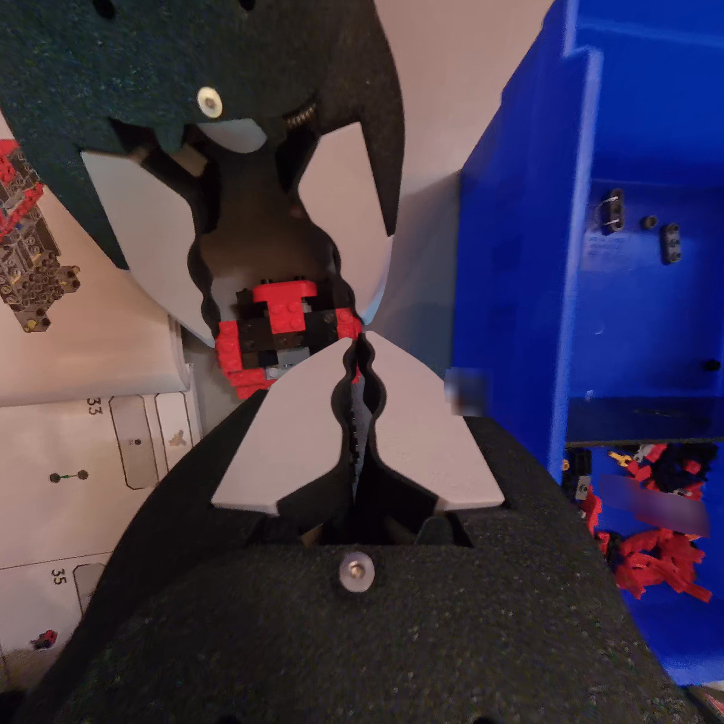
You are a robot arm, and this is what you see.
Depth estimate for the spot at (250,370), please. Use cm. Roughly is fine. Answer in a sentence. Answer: It's 15 centimetres away.
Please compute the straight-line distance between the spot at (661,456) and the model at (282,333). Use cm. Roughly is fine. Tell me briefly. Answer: Best guess: 25 centimetres.
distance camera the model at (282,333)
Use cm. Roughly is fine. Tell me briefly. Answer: Estimated at 15 centimetres.
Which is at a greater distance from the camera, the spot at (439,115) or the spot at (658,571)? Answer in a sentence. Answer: The spot at (658,571) is further away.
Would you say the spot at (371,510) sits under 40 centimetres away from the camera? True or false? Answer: true
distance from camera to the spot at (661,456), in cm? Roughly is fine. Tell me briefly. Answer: Around 20 centimetres.
